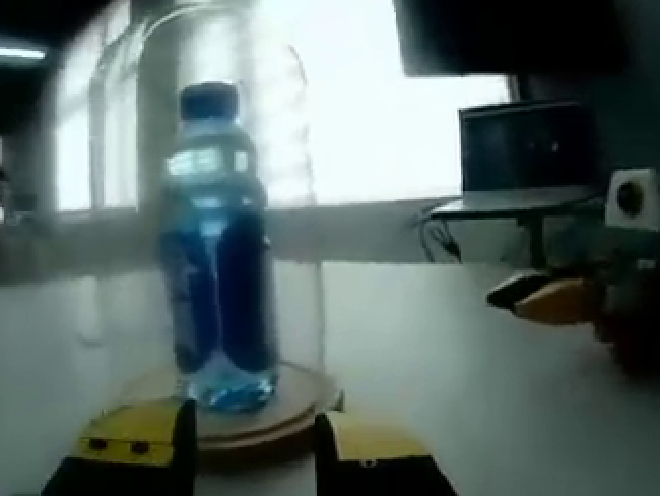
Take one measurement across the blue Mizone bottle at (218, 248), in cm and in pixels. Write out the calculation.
True size ≈ 6.8 cm
Opposite edges: (160, 253), (269, 245)
Size in the image = √((269 - 160)² + (253 - 245)²) = 109 px
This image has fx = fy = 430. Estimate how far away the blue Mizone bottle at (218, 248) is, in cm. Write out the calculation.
Depth = focal length · true size / size in the image = 430 · 6.8 / 109 = 26.8 cm
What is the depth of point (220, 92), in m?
0.263
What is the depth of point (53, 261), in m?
1.055
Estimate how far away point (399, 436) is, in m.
0.091
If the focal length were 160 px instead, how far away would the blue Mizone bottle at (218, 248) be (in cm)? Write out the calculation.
Depth = focal length · true size / size in the image = 160 · 6.8 / 109 = 10.0 cm
